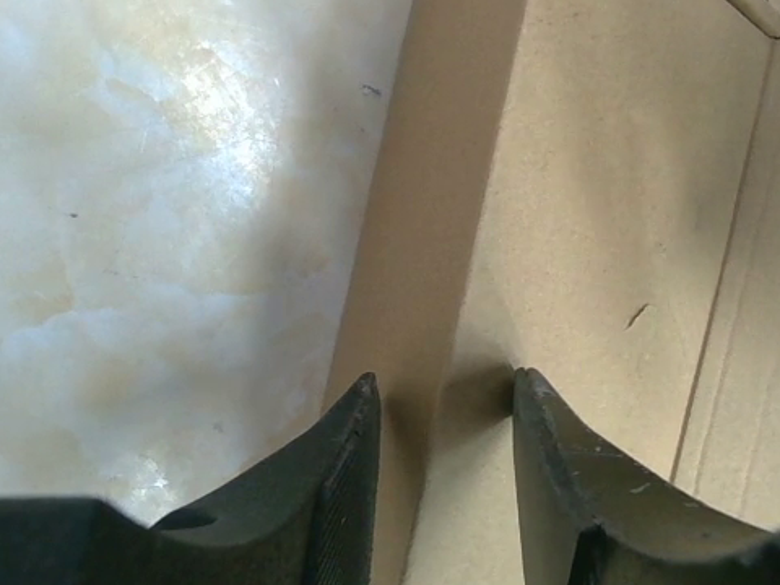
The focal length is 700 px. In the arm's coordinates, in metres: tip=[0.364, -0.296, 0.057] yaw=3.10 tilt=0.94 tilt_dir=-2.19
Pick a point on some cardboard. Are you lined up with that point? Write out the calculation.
Cardboard: pixel (642, 164)
Spot straight below the gripper: (450, 386)
Error right in the picture ≈ 0.047 m
Error up in the picture ≈ 0.047 m
Picture right, in the arm's axes = (cos(yaw), sin(yaw)) = (cos(3.10), sin(3.10)) = (-0.999, 0.042)
Picture up, in the arm's axes = (-sin(yaw), cos(yaw)) = (-0.042, -0.999)
Move = error right × picture right + error up × picture up = 0.047 × (-0.999, 0.042) + 0.047 × (-0.042, -0.999) = (-0.049, -0.045) m
Goal = tip + move = (0.364, -0.296) + (-0.049, -0.045) = (0.315, -0.341) m
Distance to move = √((-0.049)² + (-0.045)²) = 0.067 m
Lined up (within 0.02 m)? 0.067 ≥ 0.02, so no
